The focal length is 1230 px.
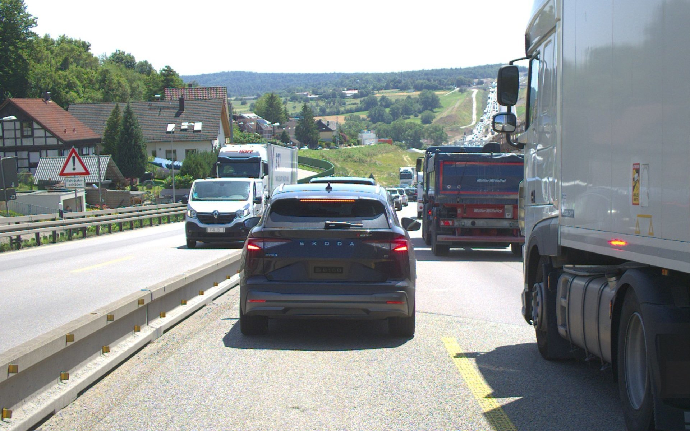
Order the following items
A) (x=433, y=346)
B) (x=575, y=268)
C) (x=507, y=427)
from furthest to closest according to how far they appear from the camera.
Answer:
(x=433, y=346), (x=575, y=268), (x=507, y=427)

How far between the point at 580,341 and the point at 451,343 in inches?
120

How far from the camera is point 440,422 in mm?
8119

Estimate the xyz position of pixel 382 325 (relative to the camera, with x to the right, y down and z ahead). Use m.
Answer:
(0.39, 1.13, 12.21)

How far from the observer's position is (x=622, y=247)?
7.81m

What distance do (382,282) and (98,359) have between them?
3.19m

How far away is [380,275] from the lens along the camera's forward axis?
1180 cm

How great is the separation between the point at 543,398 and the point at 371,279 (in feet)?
10.0

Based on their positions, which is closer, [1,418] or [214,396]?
[1,418]

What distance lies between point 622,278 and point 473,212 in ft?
63.6

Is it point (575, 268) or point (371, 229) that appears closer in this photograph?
point (575, 268)

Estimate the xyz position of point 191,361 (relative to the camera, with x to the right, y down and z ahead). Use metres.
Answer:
(-1.36, 1.35, 11.09)

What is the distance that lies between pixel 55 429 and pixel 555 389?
151 inches

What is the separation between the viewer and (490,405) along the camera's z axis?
8.96 meters

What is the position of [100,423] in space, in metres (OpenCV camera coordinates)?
(-1.59, 1.39, 8.07)

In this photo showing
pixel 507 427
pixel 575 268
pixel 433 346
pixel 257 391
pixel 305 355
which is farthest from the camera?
pixel 433 346

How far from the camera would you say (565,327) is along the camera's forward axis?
10265mm

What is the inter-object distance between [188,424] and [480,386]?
2.71m

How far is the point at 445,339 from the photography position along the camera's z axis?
1286 cm

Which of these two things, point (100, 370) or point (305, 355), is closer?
point (100, 370)

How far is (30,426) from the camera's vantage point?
751 cm

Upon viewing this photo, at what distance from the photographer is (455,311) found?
52.3ft

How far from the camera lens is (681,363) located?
6.50 meters
